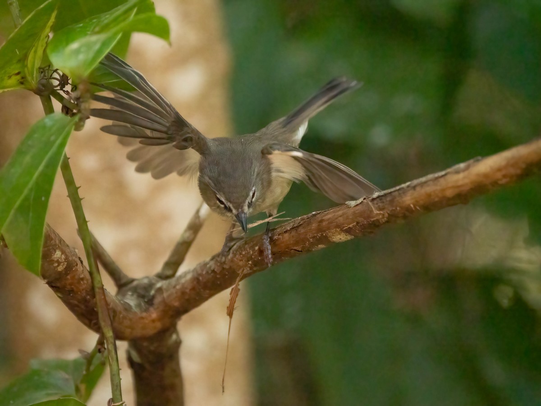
1. What distance is there between the thin twig near x=184, y=243 and the small brown bird near x=222, y=157? Give it in mm. Leave out the unit.
44
2. What distance is there between the point at x=504, y=82 and the point at x=16, y=168? Give it in mm. Leave out the unit.
256
3. What distance is there between the point at x=342, y=126 and the point at x=374, y=329? Give it in mm. Leave out the unit.
113
4. Distance of the thin twig near x=184, y=243 from the lens? Give it in mm. Leave out the unit.
348
